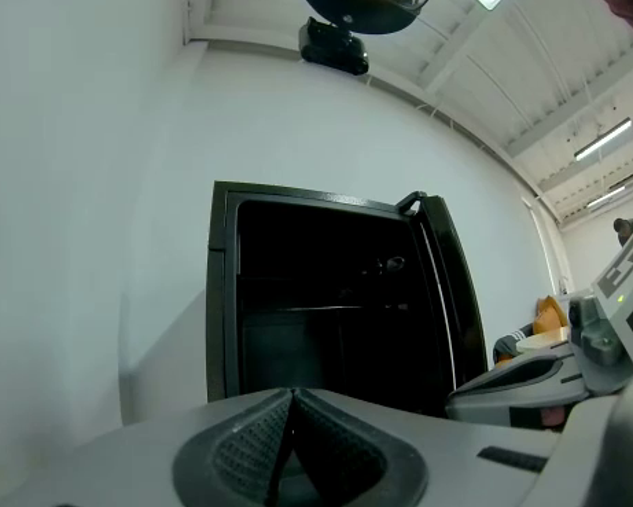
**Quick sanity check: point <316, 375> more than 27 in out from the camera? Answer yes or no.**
No

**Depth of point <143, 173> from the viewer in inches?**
I'd say 22.5 in.

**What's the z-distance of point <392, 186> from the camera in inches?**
Point <392, 186> sits about 37.6 in away.

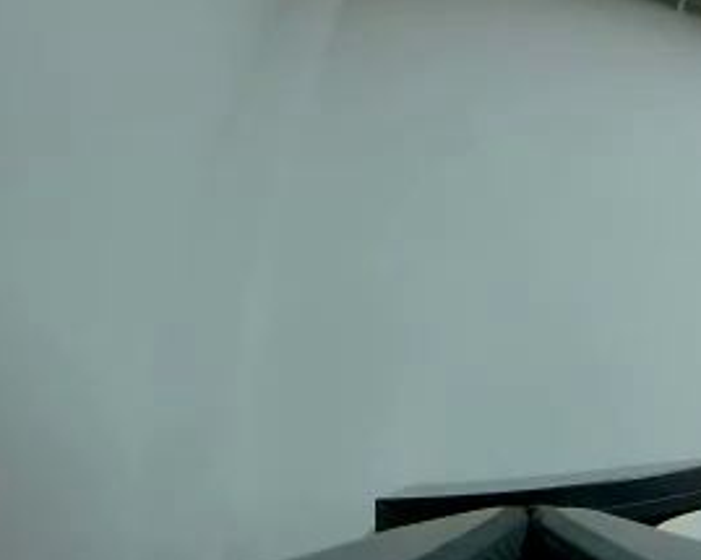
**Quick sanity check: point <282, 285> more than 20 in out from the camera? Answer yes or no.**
Yes

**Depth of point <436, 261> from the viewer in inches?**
I'd say 24.0 in.

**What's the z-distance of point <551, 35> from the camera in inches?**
Point <551, 35> sits about 25.7 in away.

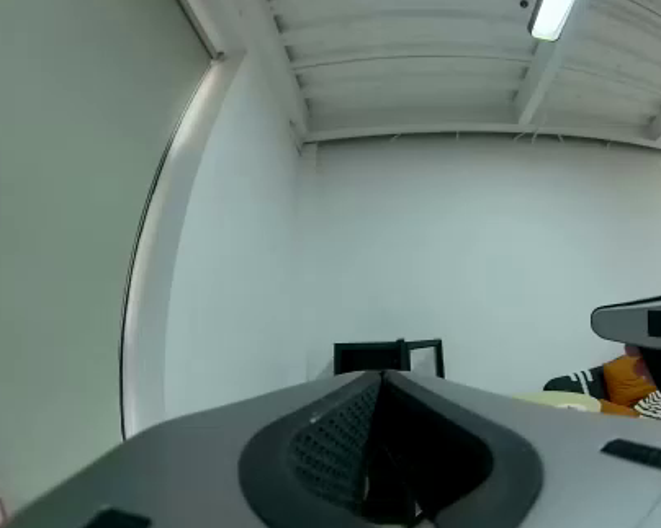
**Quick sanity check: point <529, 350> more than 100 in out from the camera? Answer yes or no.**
No

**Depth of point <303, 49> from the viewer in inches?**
I'd say 62.7 in.

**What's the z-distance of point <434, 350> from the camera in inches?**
Point <434, 350> sits about 60.6 in away.

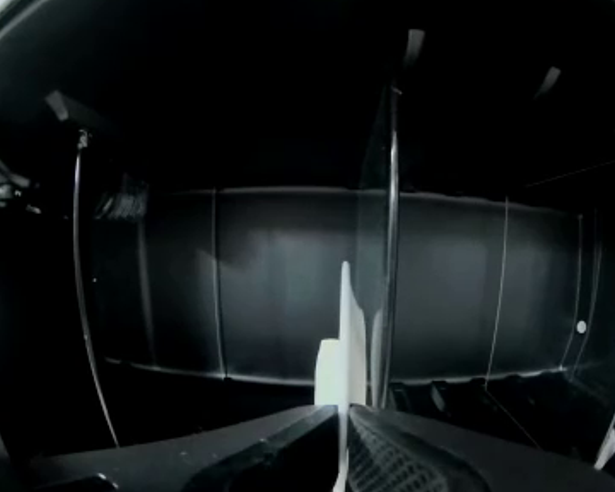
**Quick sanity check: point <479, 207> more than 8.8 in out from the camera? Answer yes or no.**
Yes

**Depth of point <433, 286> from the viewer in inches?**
I'd say 13.9 in.

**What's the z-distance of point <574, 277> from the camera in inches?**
Point <574, 277> sits about 12.5 in away.

